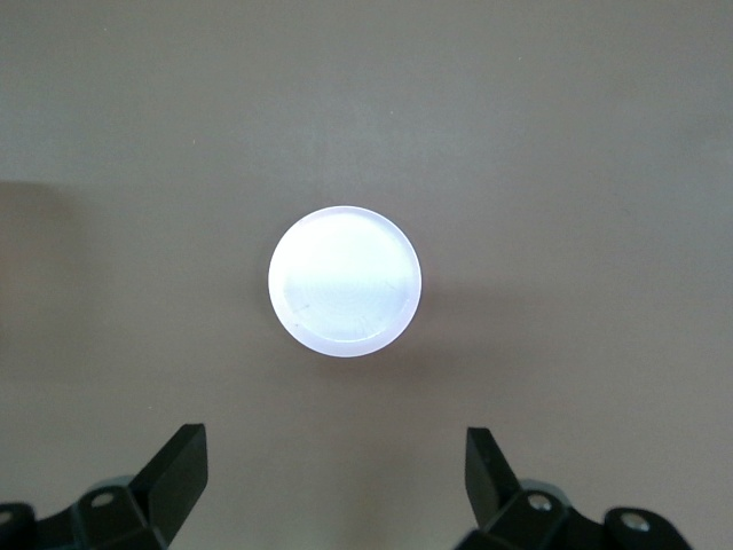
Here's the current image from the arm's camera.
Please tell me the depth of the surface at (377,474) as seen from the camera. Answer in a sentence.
The camera is separated from the surface at (377,474) by 0.586 meters.
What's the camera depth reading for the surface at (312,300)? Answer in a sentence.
The surface at (312,300) sits 0.548 meters from the camera.
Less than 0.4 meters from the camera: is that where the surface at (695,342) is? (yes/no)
No
